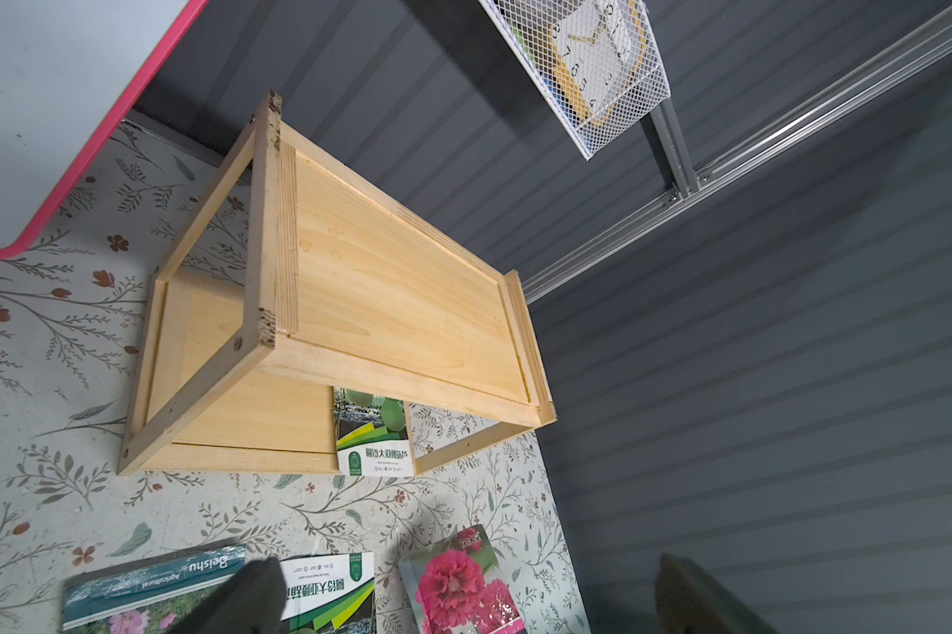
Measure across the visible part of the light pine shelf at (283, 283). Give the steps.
Physical span ≈ 36.7 cm
Edge pixels: (153, 284), (519, 283)
Apparent span = √((519 − 153)² + (284 − 283)²) = 366 px
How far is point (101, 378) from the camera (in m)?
0.321
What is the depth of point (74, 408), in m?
0.301
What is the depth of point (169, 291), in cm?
36.3
